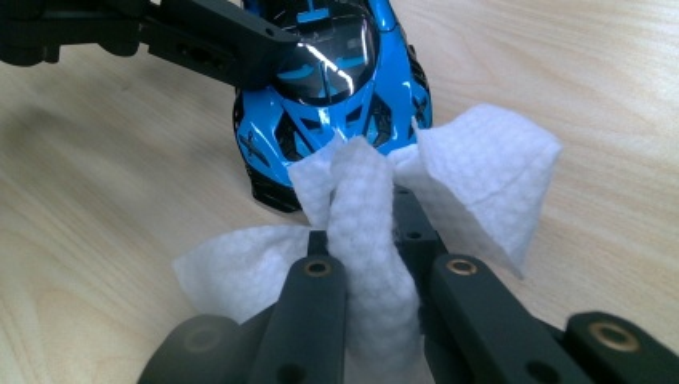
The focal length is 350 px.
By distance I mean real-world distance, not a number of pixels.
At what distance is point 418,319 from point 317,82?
0.276 feet

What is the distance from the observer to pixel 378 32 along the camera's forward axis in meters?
0.126

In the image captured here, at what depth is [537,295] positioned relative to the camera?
100 millimetres

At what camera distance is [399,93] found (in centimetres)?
11.4

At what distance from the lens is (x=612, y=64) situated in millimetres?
139

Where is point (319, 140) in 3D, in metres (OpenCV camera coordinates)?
(-0.006, -0.017, 0.114)

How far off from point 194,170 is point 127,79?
0.076m

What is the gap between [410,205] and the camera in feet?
0.277

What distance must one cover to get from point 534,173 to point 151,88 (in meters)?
0.168

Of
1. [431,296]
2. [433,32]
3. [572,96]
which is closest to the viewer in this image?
[431,296]

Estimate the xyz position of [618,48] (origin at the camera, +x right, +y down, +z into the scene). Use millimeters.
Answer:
(116, -59, 144)

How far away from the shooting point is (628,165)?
11.7 cm

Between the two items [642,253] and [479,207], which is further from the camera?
[642,253]

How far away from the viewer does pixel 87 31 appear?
82mm

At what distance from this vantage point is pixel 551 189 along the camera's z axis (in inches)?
4.58

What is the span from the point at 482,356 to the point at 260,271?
0.053 m

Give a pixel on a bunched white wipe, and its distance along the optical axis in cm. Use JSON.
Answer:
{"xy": [369, 240], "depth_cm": 7.2}

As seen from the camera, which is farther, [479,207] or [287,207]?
[287,207]
